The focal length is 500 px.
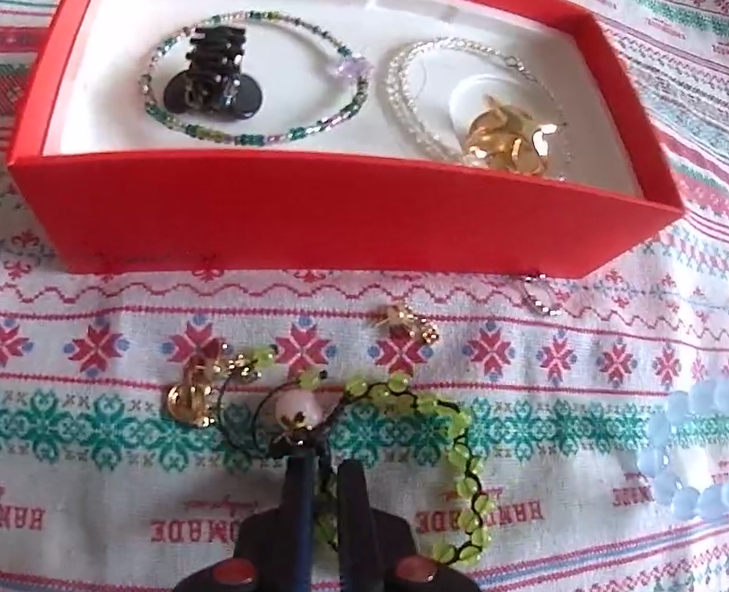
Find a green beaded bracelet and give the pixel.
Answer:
(455, 457)

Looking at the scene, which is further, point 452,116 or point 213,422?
point 452,116

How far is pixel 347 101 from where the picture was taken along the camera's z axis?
0.430 feet

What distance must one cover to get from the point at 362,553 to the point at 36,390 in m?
0.093

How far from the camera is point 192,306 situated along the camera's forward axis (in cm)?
13.1

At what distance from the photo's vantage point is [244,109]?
11.7cm

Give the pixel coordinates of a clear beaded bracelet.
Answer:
(403, 97)

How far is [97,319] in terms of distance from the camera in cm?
12.2

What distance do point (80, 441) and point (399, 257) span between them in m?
0.103

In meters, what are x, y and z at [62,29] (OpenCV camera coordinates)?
(-0.074, -0.071, 0.096)

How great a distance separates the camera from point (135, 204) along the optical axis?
0.102 metres

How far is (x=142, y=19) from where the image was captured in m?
0.122

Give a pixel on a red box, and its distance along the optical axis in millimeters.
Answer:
(318,221), 121 millimeters

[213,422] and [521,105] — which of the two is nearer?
[213,422]

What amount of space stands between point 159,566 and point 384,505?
2.41 inches

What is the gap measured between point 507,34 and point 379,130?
7.8cm

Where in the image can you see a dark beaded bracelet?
(327, 122)

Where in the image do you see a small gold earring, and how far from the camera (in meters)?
(412, 320), 0.147 meters

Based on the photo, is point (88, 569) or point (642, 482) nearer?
point (88, 569)

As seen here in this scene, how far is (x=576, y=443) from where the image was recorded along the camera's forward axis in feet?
0.481

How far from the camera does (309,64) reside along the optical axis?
0.133 m

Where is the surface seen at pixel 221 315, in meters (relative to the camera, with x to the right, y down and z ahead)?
(-0.039, 0.005, 0.132)

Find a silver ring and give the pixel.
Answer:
[536, 294]
